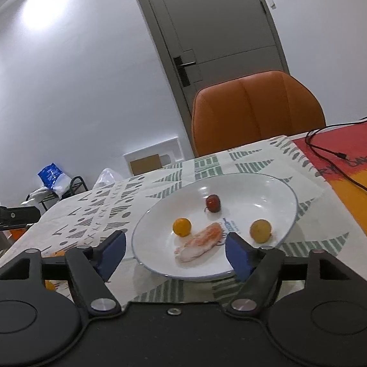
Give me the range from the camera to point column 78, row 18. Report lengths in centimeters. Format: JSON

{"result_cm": 142.9}

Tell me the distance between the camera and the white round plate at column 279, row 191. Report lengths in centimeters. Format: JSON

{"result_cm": 28.9}

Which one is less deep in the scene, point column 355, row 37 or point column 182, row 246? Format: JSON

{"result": "point column 182, row 246"}

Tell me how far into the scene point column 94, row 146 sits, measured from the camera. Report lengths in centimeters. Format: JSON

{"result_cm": 187.7}

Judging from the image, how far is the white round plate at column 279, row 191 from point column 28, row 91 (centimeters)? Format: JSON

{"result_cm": 220.9}

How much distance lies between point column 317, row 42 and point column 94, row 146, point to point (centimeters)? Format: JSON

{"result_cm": 177.1}

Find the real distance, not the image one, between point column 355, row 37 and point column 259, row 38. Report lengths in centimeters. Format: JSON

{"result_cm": 94.6}

